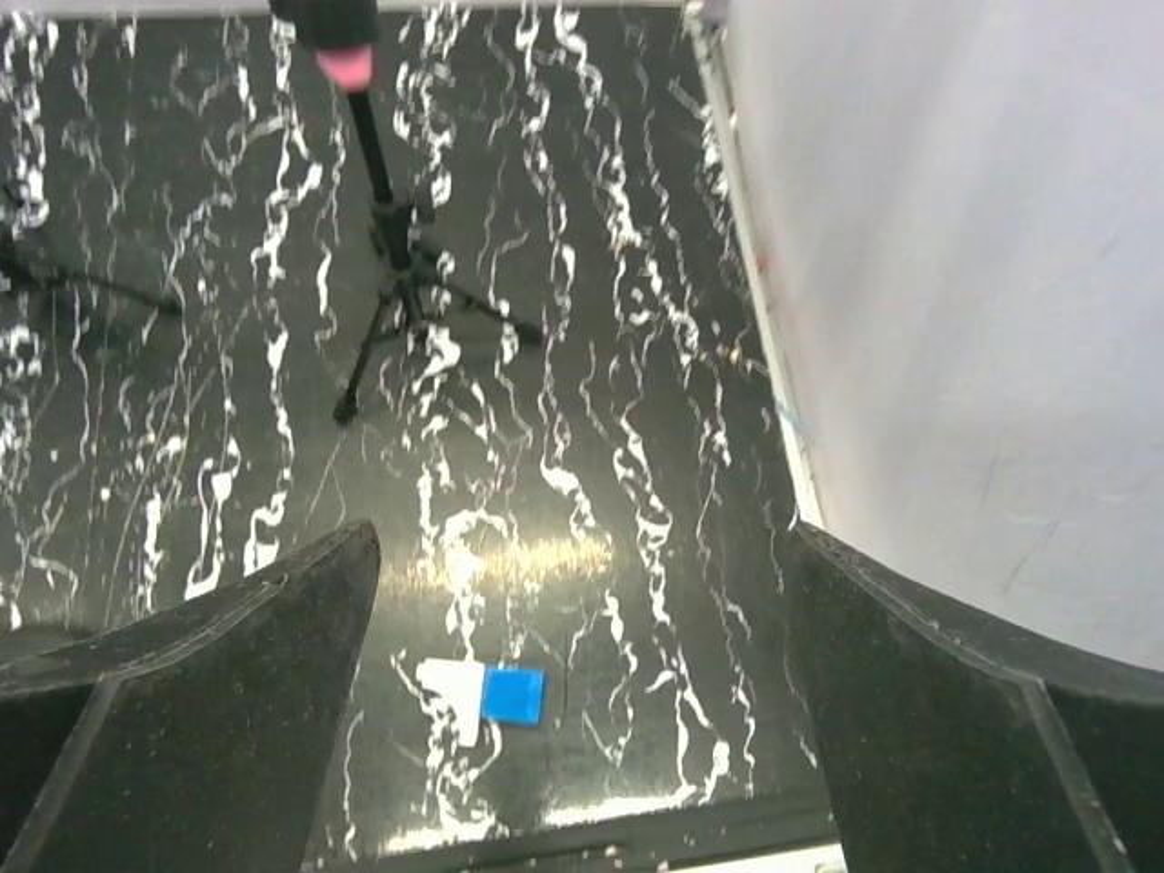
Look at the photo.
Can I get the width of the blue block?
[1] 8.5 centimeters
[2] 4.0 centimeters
2

